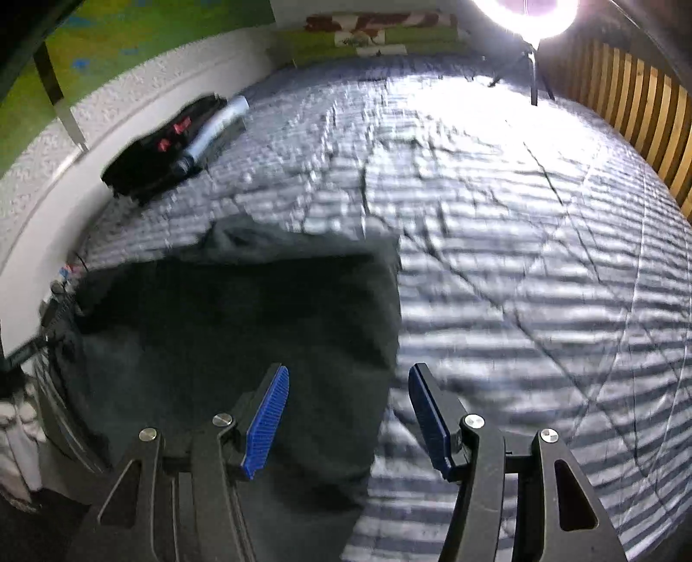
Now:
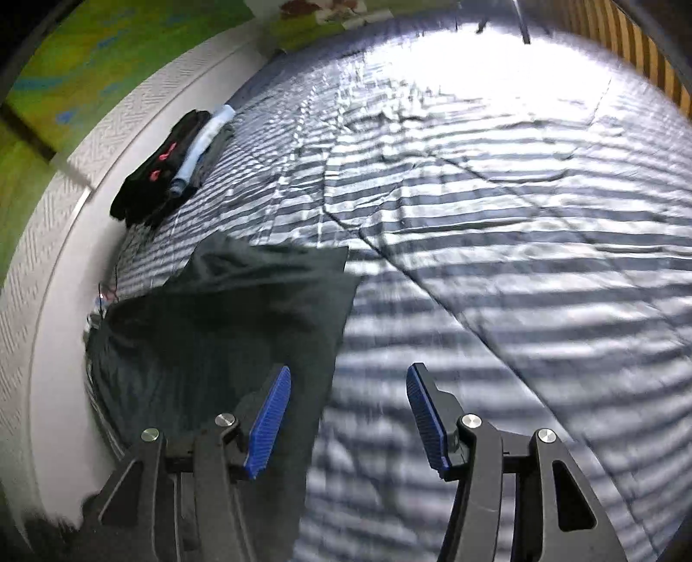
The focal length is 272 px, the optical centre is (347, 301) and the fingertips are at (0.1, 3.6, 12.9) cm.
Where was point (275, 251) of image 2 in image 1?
[313, 236]
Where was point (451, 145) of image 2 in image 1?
[479, 179]
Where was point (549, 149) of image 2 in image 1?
[554, 195]
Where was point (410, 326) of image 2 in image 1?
[461, 313]
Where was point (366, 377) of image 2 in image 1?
[426, 355]
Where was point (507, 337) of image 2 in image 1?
[538, 326]
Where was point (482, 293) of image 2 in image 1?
[515, 292]
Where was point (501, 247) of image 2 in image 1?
[525, 261]
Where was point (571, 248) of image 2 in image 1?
[573, 267]
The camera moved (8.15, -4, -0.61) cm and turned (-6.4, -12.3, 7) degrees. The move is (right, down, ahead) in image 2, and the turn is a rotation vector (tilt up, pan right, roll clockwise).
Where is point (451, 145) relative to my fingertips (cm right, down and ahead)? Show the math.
Same point in image 1: (479, 179)
Lens distortion: too large to triangulate
Depth by eye ≈ 21.1 cm
Right of the camera ≈ 9.9 cm
Down from the camera ≈ -14.7 cm
Offset = (right, down, depth) − fingertips = (9.9, -14.7, 21.1) − (0.1, 3.6, 12.9) = (9.8, -18.3, 8.2) cm
Is that point where the fingertips would close? no
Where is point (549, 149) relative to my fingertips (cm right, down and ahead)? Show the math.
Same point in image 1: (554, 195)
Lens distortion: too large to triangulate
Depth by eye ≈ 16.4 cm
Right of the camera ≈ 18.3 cm
Down from the camera ≈ -13.8 cm
Offset = (right, down, depth) − fingertips = (18.3, -13.8, 16.4) − (0.1, 3.6, 12.9) = (18.2, -17.4, 3.5) cm
Is that point where the fingertips would close? no
